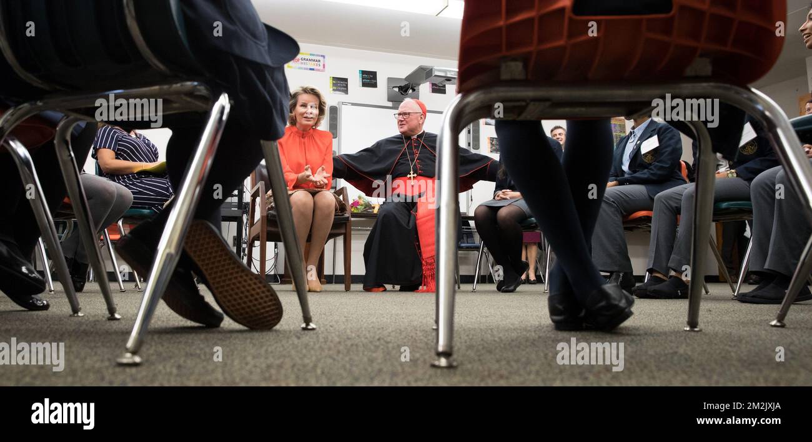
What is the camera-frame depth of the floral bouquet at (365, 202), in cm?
491.4
